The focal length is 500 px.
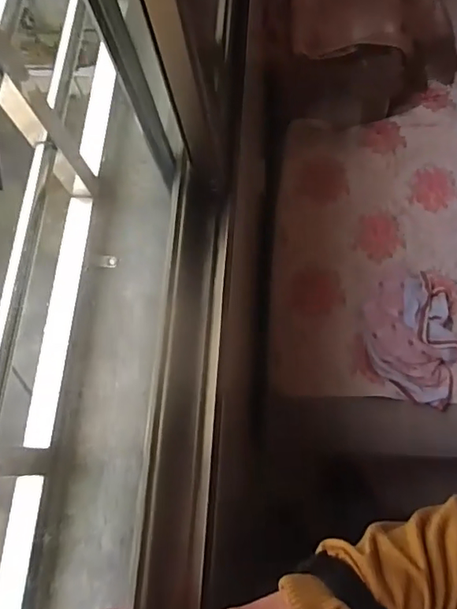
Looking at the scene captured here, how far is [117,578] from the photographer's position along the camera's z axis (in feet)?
1.942

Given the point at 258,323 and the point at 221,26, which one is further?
the point at 258,323

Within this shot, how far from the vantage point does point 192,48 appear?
447mm

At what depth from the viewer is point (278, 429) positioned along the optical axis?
1.075 metres

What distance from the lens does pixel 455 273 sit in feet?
3.708

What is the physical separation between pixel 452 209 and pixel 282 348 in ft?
1.750

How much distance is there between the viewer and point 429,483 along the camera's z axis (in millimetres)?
1396

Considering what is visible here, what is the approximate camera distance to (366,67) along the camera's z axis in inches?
48.88

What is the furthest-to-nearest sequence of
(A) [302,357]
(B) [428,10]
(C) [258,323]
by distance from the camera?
(B) [428,10] → (C) [258,323] → (A) [302,357]

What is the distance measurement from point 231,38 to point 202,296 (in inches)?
14.67

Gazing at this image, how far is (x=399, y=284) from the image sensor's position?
3.514 feet

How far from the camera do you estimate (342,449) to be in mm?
1075

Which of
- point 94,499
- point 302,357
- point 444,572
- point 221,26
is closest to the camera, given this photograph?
point 444,572

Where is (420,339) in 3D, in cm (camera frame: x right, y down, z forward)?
(41.4, 7.5, 102.0)

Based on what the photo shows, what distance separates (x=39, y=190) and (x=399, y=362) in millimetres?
758

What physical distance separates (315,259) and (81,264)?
1.872ft

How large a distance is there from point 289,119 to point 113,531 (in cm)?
108.0

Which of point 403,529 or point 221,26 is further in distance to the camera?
point 221,26

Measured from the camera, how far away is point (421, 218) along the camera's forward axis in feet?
3.779

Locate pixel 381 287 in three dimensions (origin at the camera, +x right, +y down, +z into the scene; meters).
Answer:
(0.349, -0.037, 1.087)

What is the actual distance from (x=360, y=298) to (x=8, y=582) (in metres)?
0.798

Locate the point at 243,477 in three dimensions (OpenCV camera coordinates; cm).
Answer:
(4.1, 37.0, 108.7)

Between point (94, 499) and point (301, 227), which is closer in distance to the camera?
point (94, 499)
